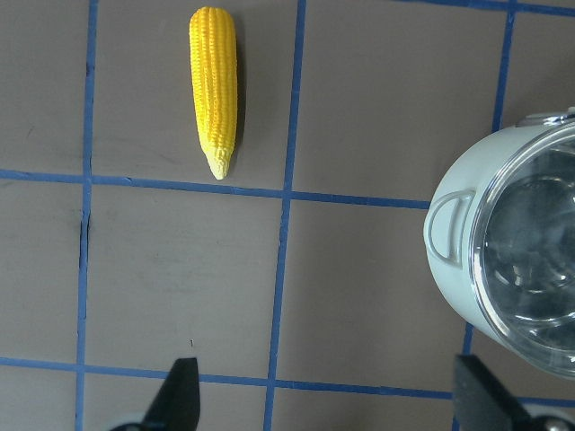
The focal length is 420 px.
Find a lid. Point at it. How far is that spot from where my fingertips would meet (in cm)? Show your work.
Where the fingertips would meet: pixel (322, 366), depth ≈ 16.0 cm
Lid: pixel (524, 224), depth ≈ 47.1 cm
Forward = object depth - fingertip depth = 47.1 - 16.0 = 31.1 cm
Right of the fingertips ≈ 25.2 cm
Down from the fingertips ≈ -4.8 cm
Total distance = sqrt(forward^2 + right^2 + down^2) = sqrt(31.1^2 + 25.2^2 + (-4.8)^2) = 40.3 cm
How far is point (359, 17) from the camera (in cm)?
47.8
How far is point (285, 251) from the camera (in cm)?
50.6
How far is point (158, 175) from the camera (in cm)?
49.7
